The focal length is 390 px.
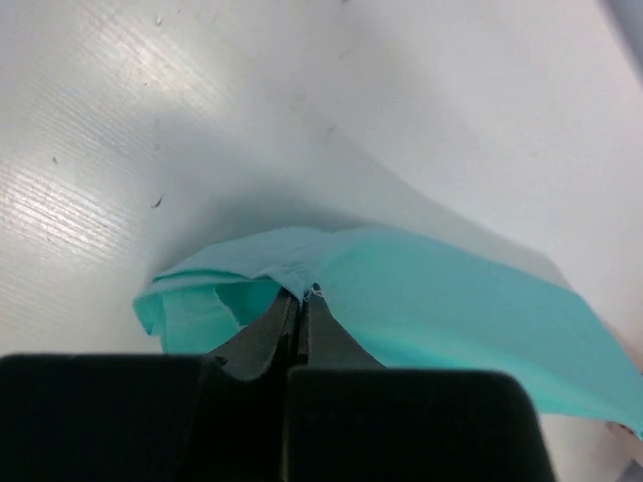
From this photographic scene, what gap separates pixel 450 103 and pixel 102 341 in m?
0.358

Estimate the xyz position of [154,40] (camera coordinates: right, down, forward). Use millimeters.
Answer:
(-112, -137, 262)

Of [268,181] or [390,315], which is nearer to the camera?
[268,181]

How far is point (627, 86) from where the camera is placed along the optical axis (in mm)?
427

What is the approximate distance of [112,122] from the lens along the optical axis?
26.7cm

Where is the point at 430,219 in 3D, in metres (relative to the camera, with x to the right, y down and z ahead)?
(0.108, -0.024, 0.383)

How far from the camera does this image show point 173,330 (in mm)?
306

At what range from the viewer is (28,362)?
3.4 centimetres

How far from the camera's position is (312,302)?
118 mm

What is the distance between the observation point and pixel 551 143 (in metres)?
0.411

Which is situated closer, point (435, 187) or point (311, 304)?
point (311, 304)

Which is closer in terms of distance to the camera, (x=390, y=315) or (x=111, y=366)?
(x=111, y=366)

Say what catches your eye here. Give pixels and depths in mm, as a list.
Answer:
- teal t-shirt (442,302): 388 mm

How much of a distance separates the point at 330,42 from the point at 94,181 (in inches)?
7.96

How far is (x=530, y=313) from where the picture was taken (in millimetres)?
439

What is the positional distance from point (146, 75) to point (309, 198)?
150 mm

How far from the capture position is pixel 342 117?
0.324 meters

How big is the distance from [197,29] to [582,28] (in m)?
0.367
